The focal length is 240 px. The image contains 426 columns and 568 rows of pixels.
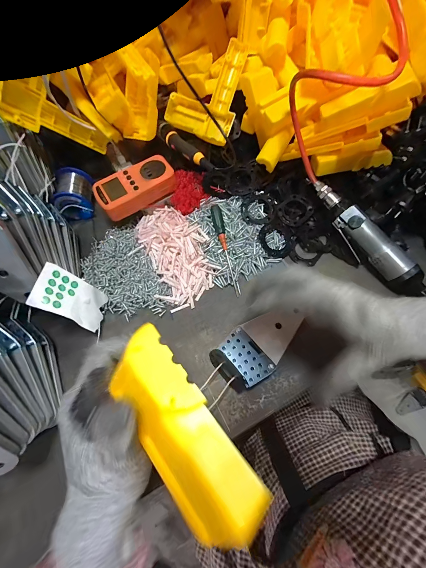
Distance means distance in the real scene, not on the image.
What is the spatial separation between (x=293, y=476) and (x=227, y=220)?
16.11 inches

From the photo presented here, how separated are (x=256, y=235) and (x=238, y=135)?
198mm

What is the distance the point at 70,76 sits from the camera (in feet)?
1.093

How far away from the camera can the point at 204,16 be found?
1.342 ft

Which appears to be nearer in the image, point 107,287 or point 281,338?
point 281,338

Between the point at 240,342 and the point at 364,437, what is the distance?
28.6 centimetres

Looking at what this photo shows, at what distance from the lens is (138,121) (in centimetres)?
39.2

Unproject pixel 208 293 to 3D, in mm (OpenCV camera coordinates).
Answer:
(-7, 14, 366)

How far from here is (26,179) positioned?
34.8cm

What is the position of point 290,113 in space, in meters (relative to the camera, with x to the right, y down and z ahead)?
(0.114, -0.252, 0.347)

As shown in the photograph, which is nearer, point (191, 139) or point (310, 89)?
point (310, 89)

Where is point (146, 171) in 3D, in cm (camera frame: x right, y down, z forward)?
(-10.8, -18.4, 38.3)

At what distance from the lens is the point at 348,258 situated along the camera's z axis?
37.1 cm

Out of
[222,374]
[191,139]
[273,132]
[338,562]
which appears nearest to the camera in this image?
[338,562]

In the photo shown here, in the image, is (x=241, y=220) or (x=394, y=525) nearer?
(x=394, y=525)

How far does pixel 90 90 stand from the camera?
1.276 ft

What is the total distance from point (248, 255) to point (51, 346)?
31.5 centimetres

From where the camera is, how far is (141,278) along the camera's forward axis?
366 mm

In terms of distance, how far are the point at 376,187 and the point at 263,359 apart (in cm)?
32.2

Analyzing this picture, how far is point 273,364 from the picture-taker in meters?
0.299

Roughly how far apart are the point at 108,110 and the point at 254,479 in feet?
1.477

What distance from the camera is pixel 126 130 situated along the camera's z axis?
388 millimetres

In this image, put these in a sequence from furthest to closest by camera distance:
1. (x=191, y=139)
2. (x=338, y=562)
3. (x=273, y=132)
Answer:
1. (x=191, y=139)
2. (x=273, y=132)
3. (x=338, y=562)
